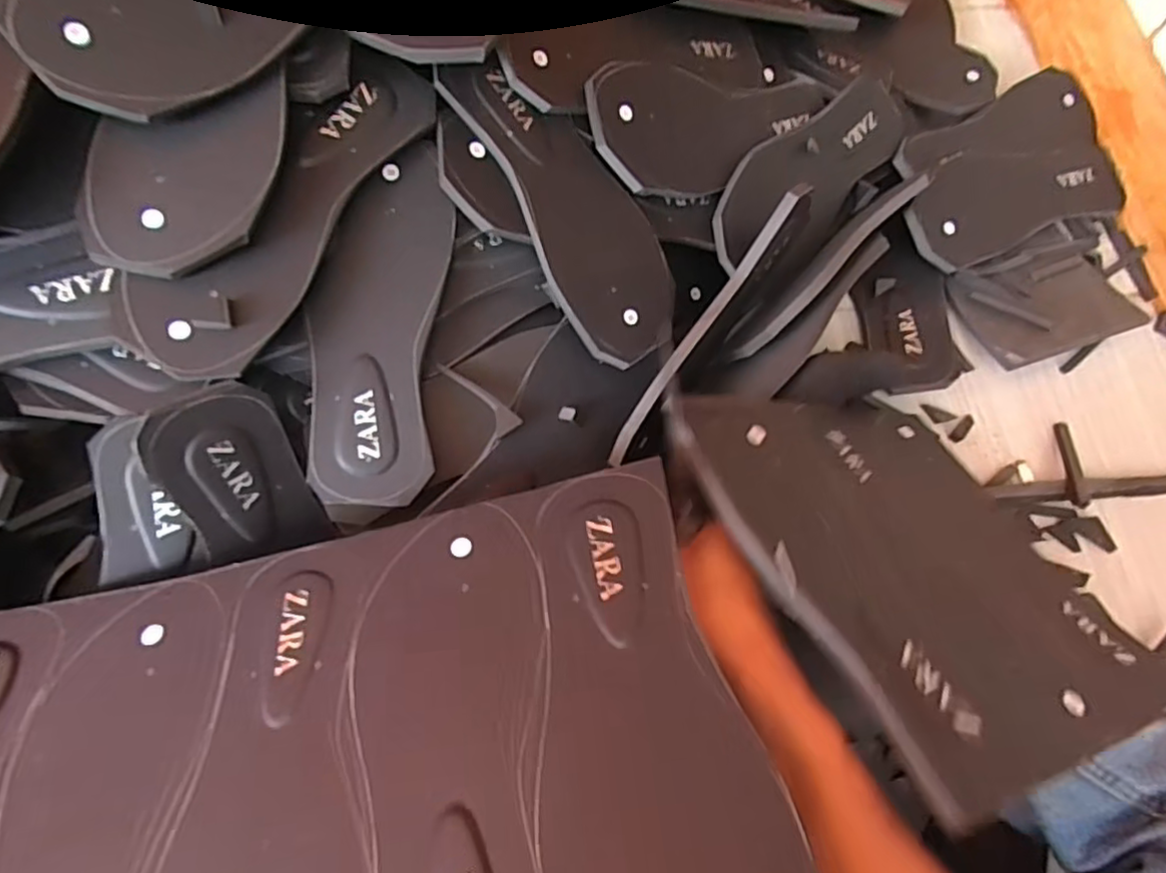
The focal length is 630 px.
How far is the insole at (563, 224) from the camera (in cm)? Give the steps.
Edge pixels: (487, 63), (651, 353)
True span: about 24.3 cm
Span in the image = sqrt((651 - 487)^2 + (353 - 63)^2) = 333 px
Depth = focal length * true span / span in the image = 630 * 24.3 / 333 = 46.0 cm
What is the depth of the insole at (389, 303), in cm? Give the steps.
Edge pixels: (425, 139), (388, 509)
True span: about 25.4 cm
Span in the image = sqrt((425 - 388)^2 + (509 - 139)^2) = 372 px
Depth = focal length * true span / span in the image = 630 * 25.4 / 372 = 43.0 cm
